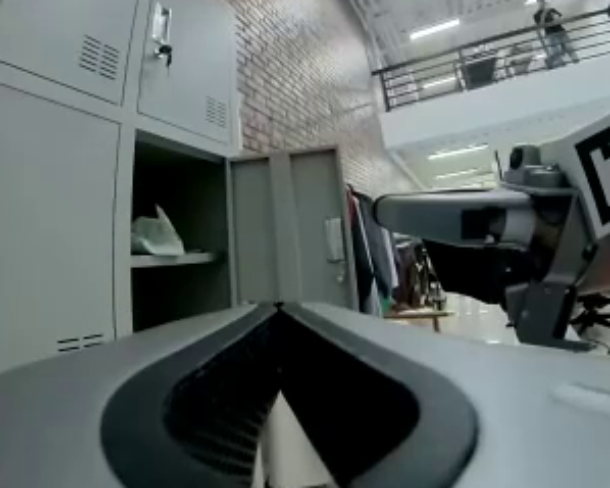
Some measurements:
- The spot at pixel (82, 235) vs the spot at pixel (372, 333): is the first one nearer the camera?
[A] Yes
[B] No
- B
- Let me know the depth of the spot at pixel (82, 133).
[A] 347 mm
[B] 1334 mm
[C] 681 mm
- A
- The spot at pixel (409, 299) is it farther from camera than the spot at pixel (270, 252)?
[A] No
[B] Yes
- B
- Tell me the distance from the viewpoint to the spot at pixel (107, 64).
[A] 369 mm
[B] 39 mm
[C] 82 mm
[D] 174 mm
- A
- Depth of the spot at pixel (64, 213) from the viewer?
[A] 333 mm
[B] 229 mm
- A
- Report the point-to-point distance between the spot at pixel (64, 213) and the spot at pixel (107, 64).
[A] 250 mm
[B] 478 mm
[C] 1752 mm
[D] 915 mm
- A
